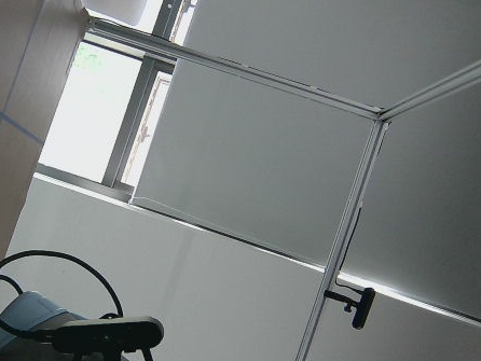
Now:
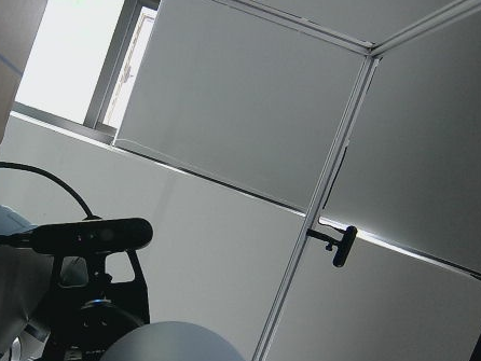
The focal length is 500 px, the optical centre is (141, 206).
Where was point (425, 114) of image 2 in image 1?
[440, 169]
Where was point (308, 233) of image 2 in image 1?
[326, 294]
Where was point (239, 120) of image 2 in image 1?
[254, 177]
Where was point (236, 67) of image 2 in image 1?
[250, 126]
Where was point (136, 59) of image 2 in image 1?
[152, 120]
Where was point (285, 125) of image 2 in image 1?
[300, 182]
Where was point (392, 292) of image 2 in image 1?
[418, 350]
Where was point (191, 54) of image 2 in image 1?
[205, 115]
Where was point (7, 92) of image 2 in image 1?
[29, 162]
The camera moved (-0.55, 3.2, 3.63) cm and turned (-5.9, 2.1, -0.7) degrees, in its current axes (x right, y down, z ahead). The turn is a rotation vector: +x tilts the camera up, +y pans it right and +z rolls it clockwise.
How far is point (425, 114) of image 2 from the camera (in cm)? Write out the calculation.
In image 1: (440, 169)
Lens distortion: small
With the camera's turn undone = (440, 169) rotated by (5.9, -2.1, 0.7) degrees = (420, 122)
Shift in y = 122 - 114 = 8 px, too small to triangulate
Depth by eye ≈ 264.3 cm
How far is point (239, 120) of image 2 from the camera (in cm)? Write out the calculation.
In image 1: (254, 177)
Lens distortion: small
With the camera's turn undone = (254, 177) rotated by (5.9, -2.1, 0.7) degrees = (237, 127)
Shift in y = 127 - 120 = 7 px, too small to triangulate
Depth by eye ≈ 264.7 cm
